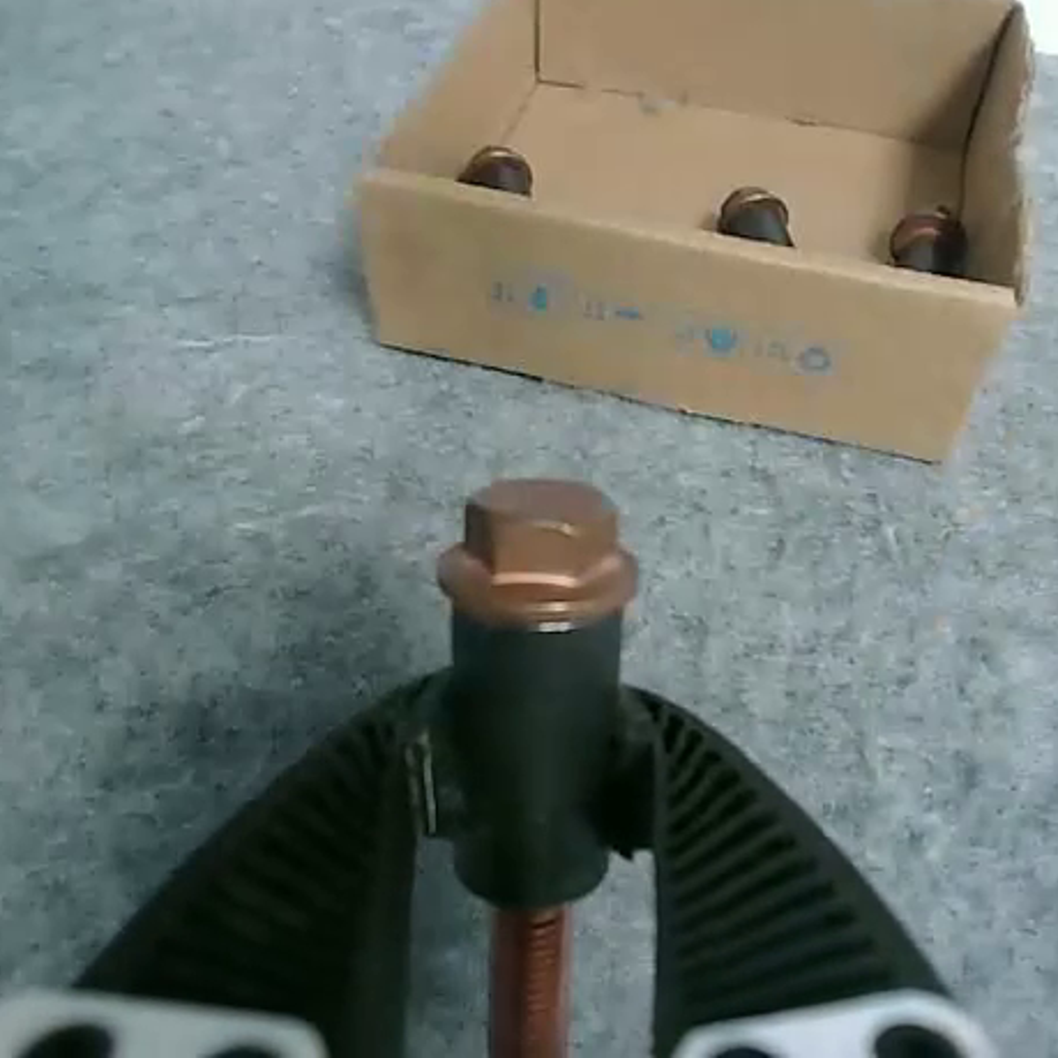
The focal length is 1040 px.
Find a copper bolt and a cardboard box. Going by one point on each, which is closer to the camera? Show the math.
Copper bolt: at (531, 941), depth ~ 12.0 cm
Cardboard box: at (660, 79), depth ~ 35.8 cm
Comparison: 12.0 < 35.8
Answer: copper bolt
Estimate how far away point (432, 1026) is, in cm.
17.0
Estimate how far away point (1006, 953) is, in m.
0.18
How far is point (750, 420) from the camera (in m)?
0.26
